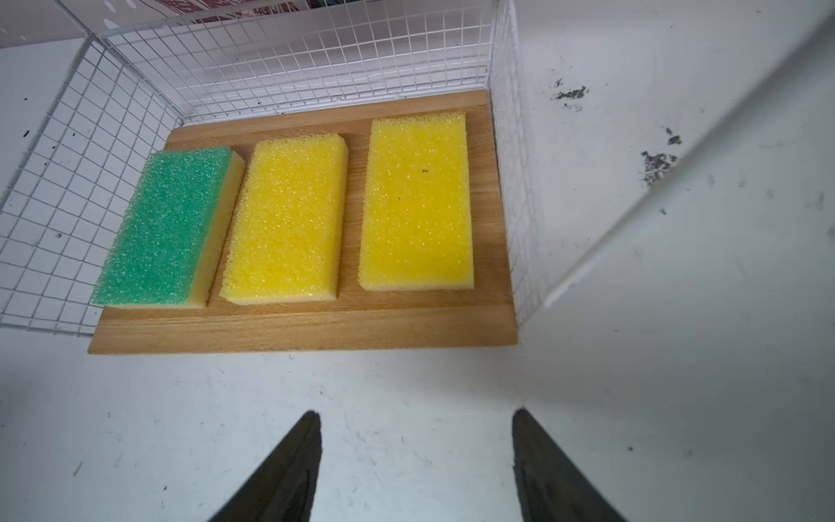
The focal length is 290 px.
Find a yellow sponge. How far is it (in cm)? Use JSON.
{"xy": [282, 262], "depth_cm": 18.7}
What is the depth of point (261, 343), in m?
0.190
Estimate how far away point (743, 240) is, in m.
0.185
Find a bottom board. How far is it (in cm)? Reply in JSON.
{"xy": [439, 318], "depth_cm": 18.0}
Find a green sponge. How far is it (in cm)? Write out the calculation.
Position in the image: (161, 263)
Edge pixels: (146, 307), (192, 150)
Apparent size = √((192 - 146)² + (307 - 150)²) = 164 px
Real size ≈ 11.9 cm
Distance from the camera = focal length × real size / apparent size = 290 × 11.9 / 164 = 21.0 cm
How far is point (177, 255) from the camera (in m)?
0.199
